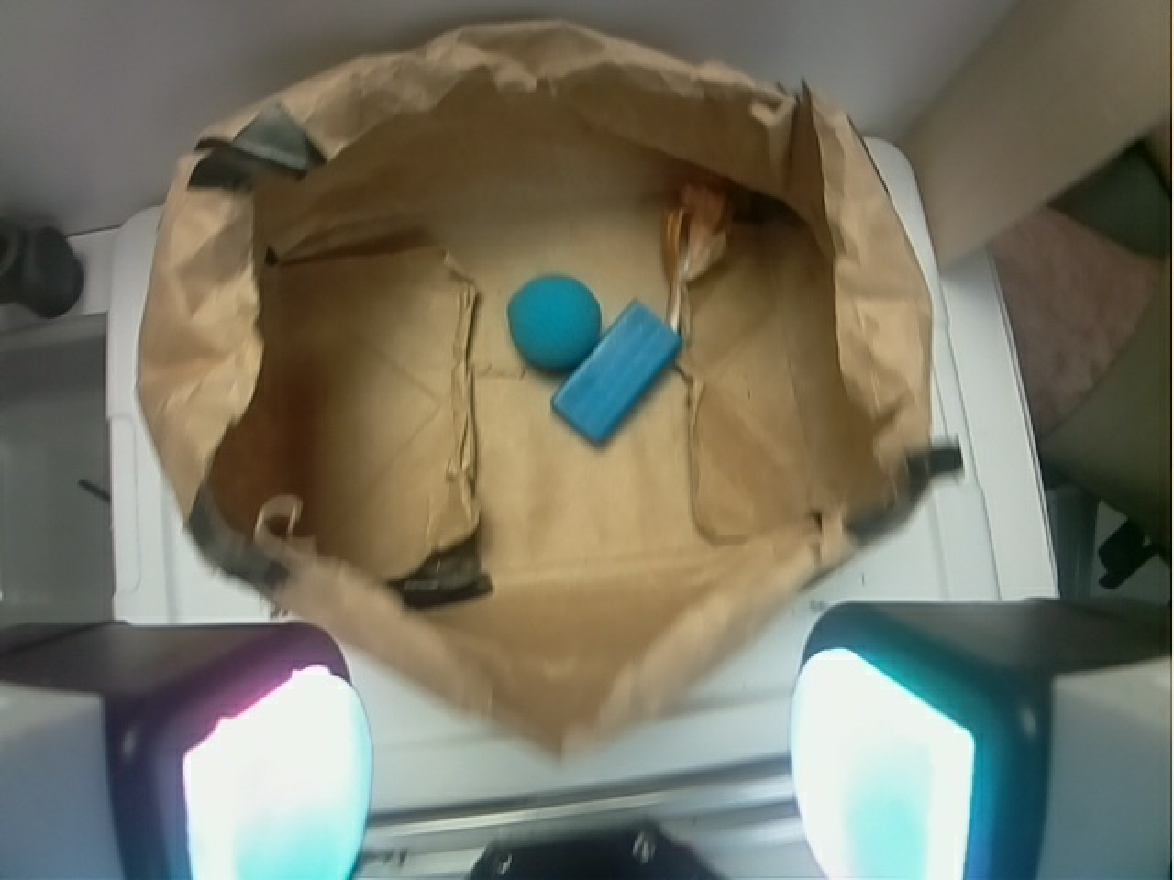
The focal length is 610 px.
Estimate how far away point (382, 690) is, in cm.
26.4
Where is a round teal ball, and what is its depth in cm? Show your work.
Position in the image: (556, 319)
Edge pixels: (520, 287), (588, 355)
Span in the image = √((588 − 520)² + (355 − 287)²) = 96 px
Physical span ≈ 4.3 cm
Distance from the camera = focal length × physical span / span in the image = 610 × 4.3 / 96 = 27.3 cm
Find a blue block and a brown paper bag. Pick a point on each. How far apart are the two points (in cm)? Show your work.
Blue block: at (637, 347), depth ≈ 27.2 cm
Brown paper bag: at (353, 422), depth ≈ 27.8 cm
Gap in the image plane ≈ 13.4 cm
Depth gap = 27.8 − 27.2 = 0.6 cm
Straight-line distance = √(gap in the image plane² + depth gap²) = √(13.4² + 0.6²) = 13.4 cm
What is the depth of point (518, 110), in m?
0.25
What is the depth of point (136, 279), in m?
0.29
